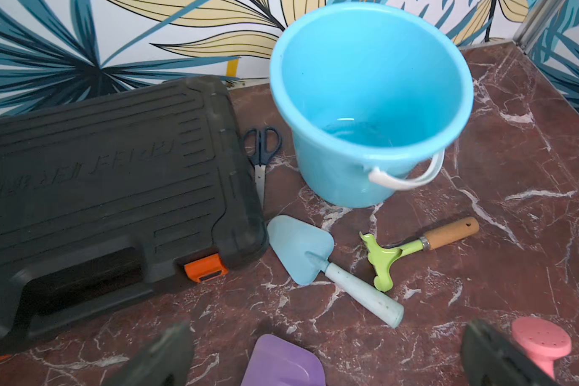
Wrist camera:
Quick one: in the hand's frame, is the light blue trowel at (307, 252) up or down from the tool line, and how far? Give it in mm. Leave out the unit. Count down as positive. 171
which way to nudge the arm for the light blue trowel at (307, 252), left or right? left
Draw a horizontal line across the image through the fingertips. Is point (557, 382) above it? no
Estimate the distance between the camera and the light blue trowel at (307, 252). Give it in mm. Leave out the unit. 374
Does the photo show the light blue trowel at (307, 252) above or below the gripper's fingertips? above
